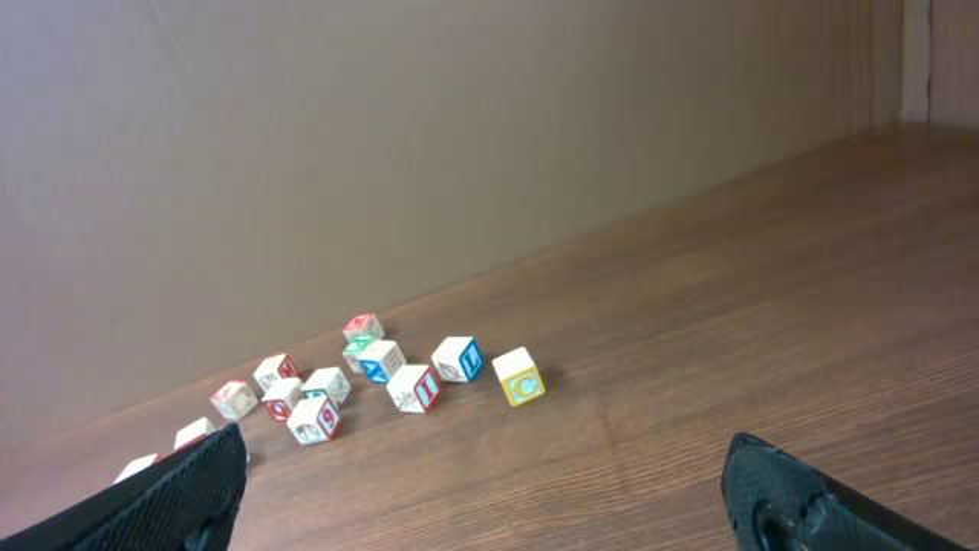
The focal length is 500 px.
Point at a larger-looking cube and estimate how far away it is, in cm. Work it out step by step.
Position in the image: (514, 368)
Endpoints: (508, 352), (529, 400)
Apparent span = sqrt((529 - 508)^2 + (400 - 352)^2) = 52 px
Actual span: about 4.0 cm
Depth = focal length * actual span / apparent span = 500 * 4.0 / 52 = 38.5 cm
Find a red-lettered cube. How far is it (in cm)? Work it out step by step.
Position in the image: (283, 395)
Endpoints: (271, 415), (293, 378)
Apparent span = sqrt((293 - 271)^2 + (415 - 378)^2) = 43 px
Actual span: about 4.1 cm
Depth = focal length * actual span / apparent span = 500 * 4.1 / 43 = 47.7 cm
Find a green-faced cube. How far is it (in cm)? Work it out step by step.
Position in the image: (328, 383)
Endpoints: (308, 379), (350, 390)
Apparent span = sqrt((350 - 308)^2 + (390 - 379)^2) = 43 px
Actual span: about 4.1 cm
Depth = focal length * actual span / apparent span = 500 * 4.1 / 43 = 47.7 cm
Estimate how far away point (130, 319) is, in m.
0.630
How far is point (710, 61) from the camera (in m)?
0.562
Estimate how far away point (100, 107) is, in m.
0.530
